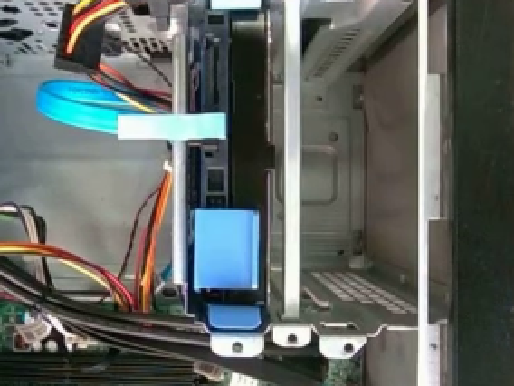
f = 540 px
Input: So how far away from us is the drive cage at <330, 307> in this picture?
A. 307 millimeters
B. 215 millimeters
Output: B
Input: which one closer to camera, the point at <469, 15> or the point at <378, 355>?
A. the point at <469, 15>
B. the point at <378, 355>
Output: A
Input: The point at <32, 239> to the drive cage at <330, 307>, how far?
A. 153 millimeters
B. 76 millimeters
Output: A
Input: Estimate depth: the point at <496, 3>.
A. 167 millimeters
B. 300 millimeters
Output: A
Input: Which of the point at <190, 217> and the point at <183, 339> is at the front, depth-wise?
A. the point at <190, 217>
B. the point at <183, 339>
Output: A
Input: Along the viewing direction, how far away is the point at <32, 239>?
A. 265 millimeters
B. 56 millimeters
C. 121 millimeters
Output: A
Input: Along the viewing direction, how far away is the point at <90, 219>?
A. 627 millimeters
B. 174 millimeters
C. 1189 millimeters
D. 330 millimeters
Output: D
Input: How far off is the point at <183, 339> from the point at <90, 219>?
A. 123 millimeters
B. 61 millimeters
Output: A
